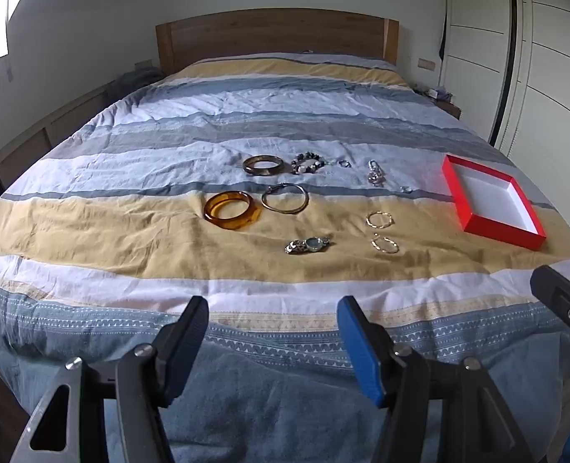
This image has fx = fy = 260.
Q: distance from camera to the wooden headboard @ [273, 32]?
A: 145.5 centimeters.
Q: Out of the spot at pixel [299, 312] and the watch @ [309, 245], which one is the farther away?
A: The watch @ [309, 245].
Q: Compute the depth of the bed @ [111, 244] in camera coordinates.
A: 31.5 centimeters.
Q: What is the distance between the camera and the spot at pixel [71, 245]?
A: 30.6 centimeters.
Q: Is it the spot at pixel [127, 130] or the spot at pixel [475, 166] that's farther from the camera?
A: The spot at pixel [127, 130].
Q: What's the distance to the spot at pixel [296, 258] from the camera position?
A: 30.1 centimeters.
